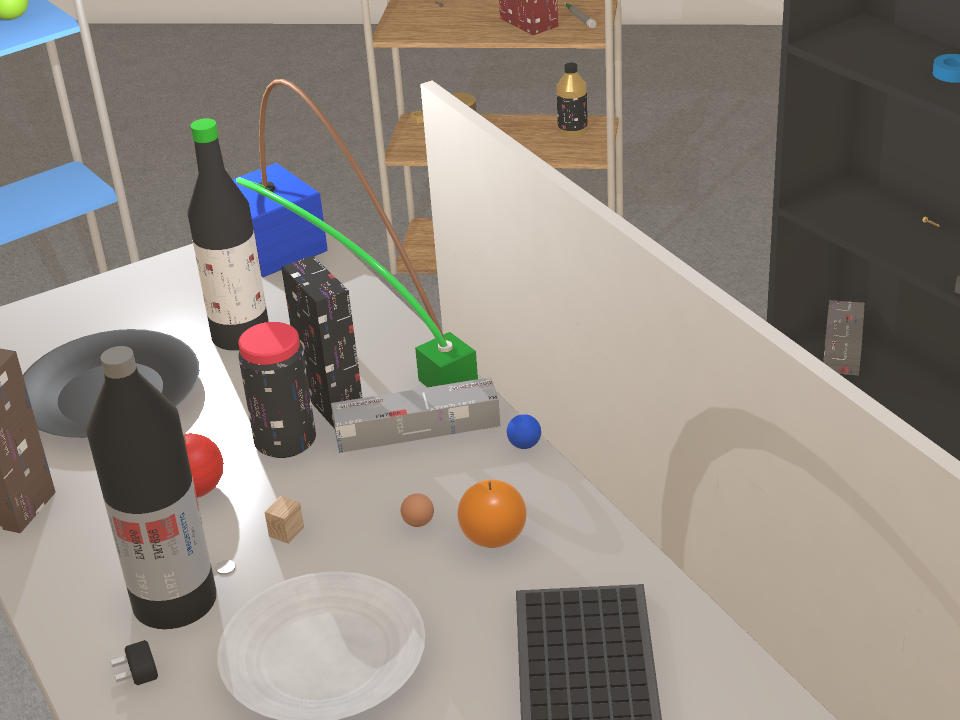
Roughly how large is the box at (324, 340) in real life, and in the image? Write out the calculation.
Real span ≈ 17.2 cm
Edges: (311, 256), (334, 402)
Span in the image = √((334 − 311)² + (402 − 256)²) = 148 px
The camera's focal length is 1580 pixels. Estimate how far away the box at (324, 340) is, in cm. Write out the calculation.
Distance from the camera = focal length × real span ÷ span in the image = 1580 × 17.2 ÷ 148 = 183.6 cm
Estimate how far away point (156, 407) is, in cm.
148.5
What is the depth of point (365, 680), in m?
1.528
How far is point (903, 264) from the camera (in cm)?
250.2
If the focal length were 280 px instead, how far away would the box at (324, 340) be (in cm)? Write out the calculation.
Distance from the camera = focal length × real span ÷ span in the image = 280 × 17.2 ÷ 148 = 32.5 cm
